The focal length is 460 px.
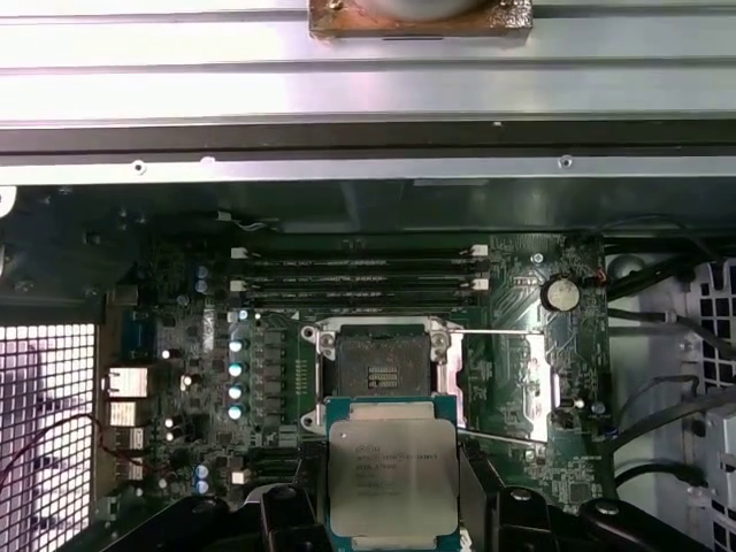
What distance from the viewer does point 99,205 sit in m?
0.21

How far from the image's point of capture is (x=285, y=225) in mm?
289

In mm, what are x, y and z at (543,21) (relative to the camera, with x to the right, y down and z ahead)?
(127, -185, 322)

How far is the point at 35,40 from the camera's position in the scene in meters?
0.33

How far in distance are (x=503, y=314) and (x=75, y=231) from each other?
0.24 metres

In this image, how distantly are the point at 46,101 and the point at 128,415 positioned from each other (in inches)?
9.24

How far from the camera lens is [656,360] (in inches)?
11.76

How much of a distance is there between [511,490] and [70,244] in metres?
0.20

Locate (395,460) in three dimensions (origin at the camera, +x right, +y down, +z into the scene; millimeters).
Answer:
(10, 60, 151)

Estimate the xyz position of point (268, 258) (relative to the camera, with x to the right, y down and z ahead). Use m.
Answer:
(-0.062, -0.014, 0.293)

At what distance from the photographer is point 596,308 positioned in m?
0.29

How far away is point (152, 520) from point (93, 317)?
192 millimetres

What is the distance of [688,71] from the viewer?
31.6 centimetres

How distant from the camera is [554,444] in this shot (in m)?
0.28

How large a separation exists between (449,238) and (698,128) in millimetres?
158

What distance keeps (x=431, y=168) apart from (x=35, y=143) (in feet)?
0.42

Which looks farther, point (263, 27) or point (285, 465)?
point (263, 27)

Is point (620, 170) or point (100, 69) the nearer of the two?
point (620, 170)

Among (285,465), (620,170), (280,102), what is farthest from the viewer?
(280,102)

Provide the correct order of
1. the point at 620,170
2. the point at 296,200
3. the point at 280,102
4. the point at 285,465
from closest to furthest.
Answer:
the point at 620,170 → the point at 296,200 → the point at 285,465 → the point at 280,102

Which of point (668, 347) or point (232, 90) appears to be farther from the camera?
point (232, 90)

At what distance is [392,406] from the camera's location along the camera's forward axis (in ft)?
0.51

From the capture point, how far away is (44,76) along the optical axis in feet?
1.07
